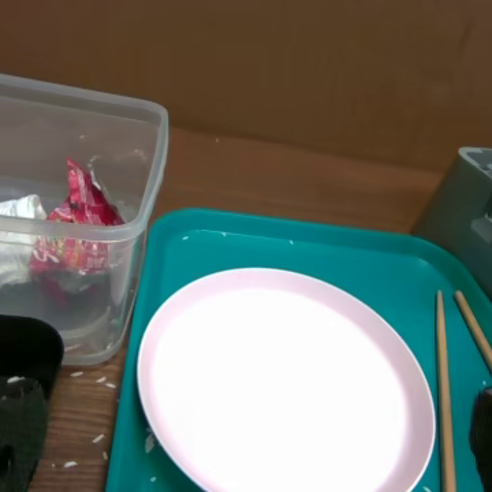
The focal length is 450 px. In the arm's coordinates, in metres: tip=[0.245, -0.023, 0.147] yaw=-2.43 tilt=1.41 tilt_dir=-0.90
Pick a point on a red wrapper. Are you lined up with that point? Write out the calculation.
Red wrapper: pixel (70, 254)
Spot straight below the gripper: below the image
Offset right in the image ≈ -0.081 m
Offset up in the image ≈ 0.123 m
Image right, in the arm's axes = (cos(yaw), sin(yaw)) = (cos(-2.43), sin(-2.43)) = (-0.757, -0.653)
Image up, in the arm's axes = (-sin(yaw), cos(yaw)) = (0.653, -0.757)
Move = offset right × image right + offset up × image up = -0.081 × (-0.757, -0.653) + 0.123 × (0.653, -0.757) = (0.142, -0.040) m
Target = tip + move = (0.245, -0.023) + (0.142, -0.040) = (0.387, -0.063) m
Distance to move = √(0.142² + (-0.040)²) = 0.148 m
Lined up (within 0.02 m)? 0.148 ≥ 0.02, so no
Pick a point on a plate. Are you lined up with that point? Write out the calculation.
Plate: pixel (284, 395)
Spot straight below the gripper: below the image
Offset right in the image ≈ 0.052 m
Offset up in the image ≈ 0.116 m
Image right, in the arm's axes = (cos(yaw), sin(yaw)) = (cos(-2.43), sin(-2.43)) = (-0.757, -0.653)
Image up, in the arm's axes = (-sin(yaw), cos(yaw)) = (0.653, -0.757)
Move = offset right × image right + offset up × image up = 0.052 × (-0.757, -0.653) + 0.116 × (0.653, -0.757) = (0.036, -0.122) m
Target = tip + move = (0.245, -0.023) + (0.036, -0.122) = (0.281, -0.145) m
Distance to move = √(0.036² + (-0.122)²) = 0.127 m
Lined up (within 0.02 m)? 0.127 ≥ 0.02, so no
